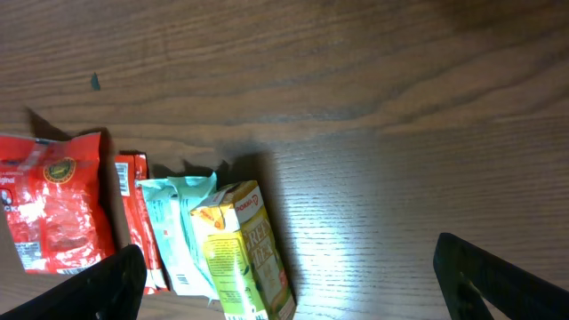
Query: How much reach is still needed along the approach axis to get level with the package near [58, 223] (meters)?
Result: 0.156m
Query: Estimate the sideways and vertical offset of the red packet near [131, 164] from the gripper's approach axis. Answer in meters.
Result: 0.149m to the left / 0.051m down
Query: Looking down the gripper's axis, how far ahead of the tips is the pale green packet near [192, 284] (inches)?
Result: 5.0in
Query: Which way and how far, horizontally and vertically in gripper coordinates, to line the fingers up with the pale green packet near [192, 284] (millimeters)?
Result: 86mm to the left / 151mm down
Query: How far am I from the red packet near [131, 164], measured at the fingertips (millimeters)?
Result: 239mm
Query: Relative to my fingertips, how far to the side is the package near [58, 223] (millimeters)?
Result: 221mm to the left
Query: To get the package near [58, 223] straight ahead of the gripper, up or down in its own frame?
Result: down
